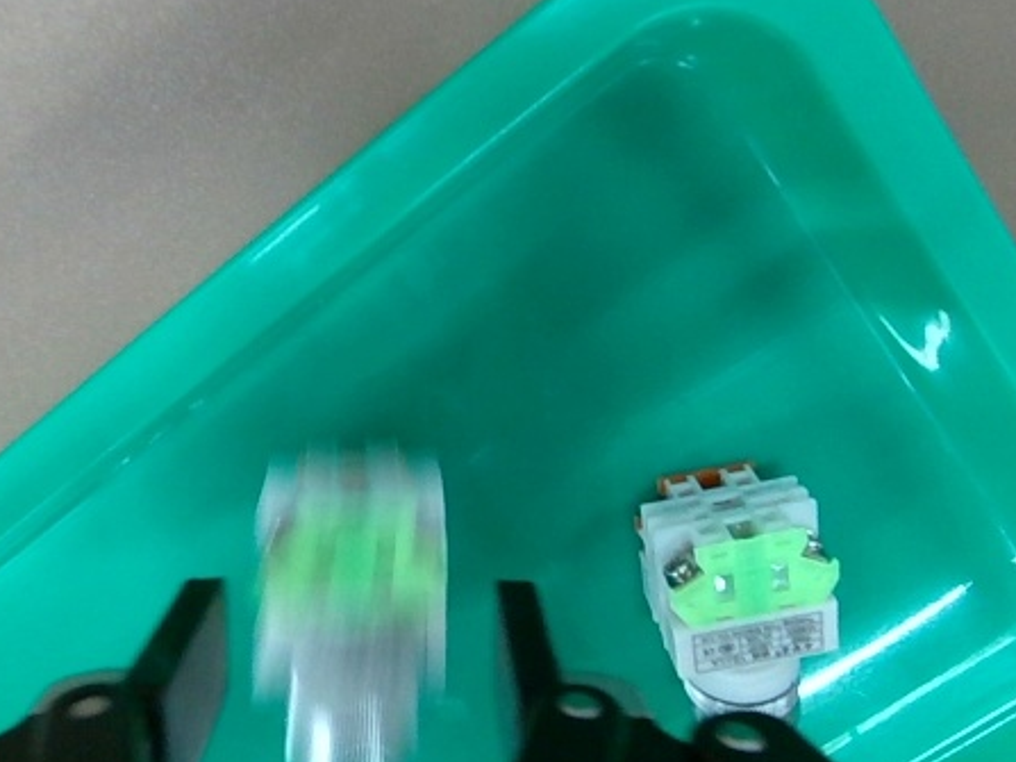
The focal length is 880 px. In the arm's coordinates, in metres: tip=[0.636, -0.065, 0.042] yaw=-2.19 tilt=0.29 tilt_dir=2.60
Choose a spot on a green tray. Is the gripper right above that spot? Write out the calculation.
Green tray: pixel (687, 228)
Spot straight below the gripper: (358, 627)
Gap right in the picture ≈ 0.071 m
Gap up in the picture ≈ 0.061 m
Picture right, in the arm's axes = (cos(yaw), sin(yaw)) = (cos(-2.19), sin(-2.19)) = (-0.580, -0.814)
Picture up, in the arm's axes = (-sin(yaw), cos(yaw)) = (0.814, -0.580)
Move = gap right × picture right + gap up × picture up = 0.071 × (-0.580, -0.814) + 0.061 × (0.814, -0.580) = (0.008, -0.093) m
Target = tip + move = (0.636, -0.065) + (0.008, -0.093) = (0.644, -0.158) m
Distance to move = √(0.008² + (-0.093)²) = 0.093 m
Lined up (within 0.02 m)? 0.093 ≥ 0.02, so no
